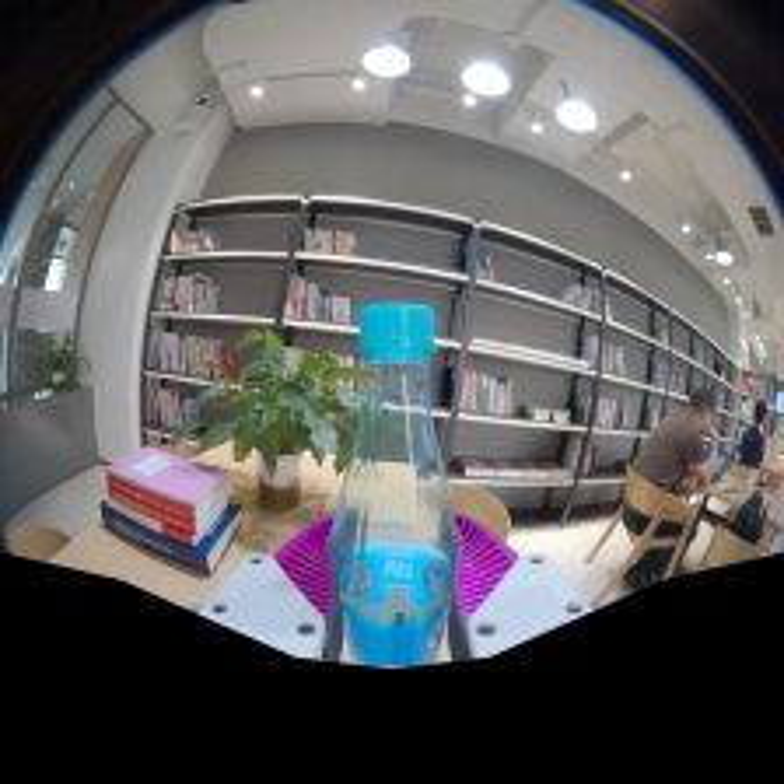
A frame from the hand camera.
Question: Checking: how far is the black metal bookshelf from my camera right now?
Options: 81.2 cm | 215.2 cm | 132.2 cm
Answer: 215.2 cm

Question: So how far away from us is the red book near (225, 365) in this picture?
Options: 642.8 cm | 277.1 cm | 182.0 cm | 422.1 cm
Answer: 182.0 cm

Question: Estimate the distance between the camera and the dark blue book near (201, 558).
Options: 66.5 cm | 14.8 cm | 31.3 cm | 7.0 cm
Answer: 31.3 cm

